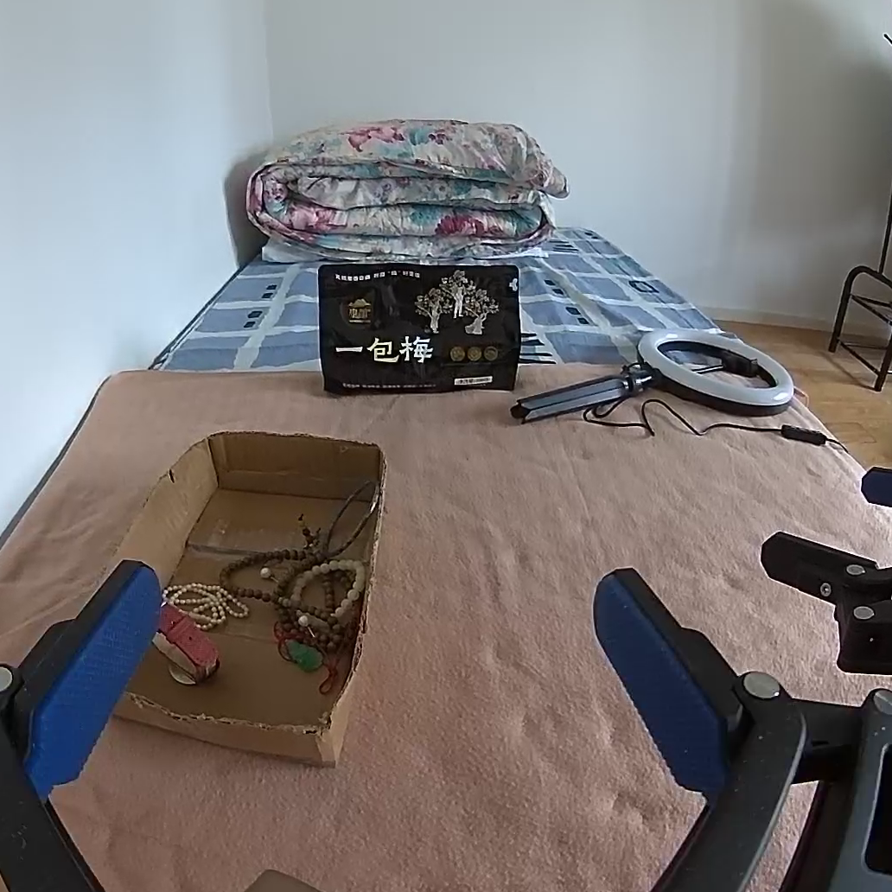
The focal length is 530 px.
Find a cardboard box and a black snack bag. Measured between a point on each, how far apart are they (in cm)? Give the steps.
Cardboard box: pixel (232, 499), depth ≈ 47.5 cm
Black snack bag: pixel (401, 327), depth ≈ 61.2 cm
Gap in the image plane ≈ 24.2 cm
Depth gap = 61.2 - 47.5 = 13.7 cm
Straight-line distance = sqrt(gap in the image plane^2 + depth gap^2) = sqrt(24.2^2 + 13.7^2) = 27.8 cm
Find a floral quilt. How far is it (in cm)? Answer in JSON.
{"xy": [401, 187], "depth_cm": 114.8}
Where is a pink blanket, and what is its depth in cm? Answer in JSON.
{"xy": [501, 811], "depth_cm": 23.4}
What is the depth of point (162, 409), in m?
0.616
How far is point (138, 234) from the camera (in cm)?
73.3
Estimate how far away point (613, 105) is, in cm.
138.7
